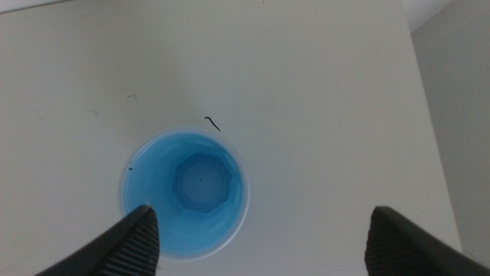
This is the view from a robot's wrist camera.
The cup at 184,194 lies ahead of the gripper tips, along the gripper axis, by one hundred forty-five millimetres.
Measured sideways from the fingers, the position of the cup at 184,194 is fifty-six millimetres left.
